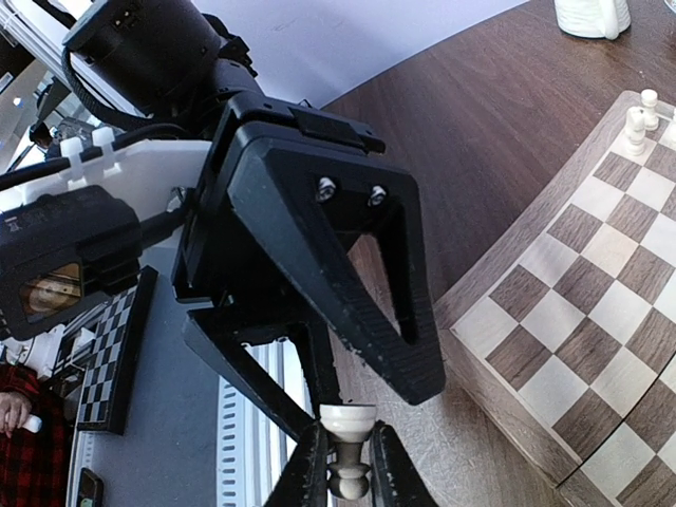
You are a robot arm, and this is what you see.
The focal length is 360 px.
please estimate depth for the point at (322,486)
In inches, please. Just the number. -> 2.9
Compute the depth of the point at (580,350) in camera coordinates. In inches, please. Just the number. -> 6.6
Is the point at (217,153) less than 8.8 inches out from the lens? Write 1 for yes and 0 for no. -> 1
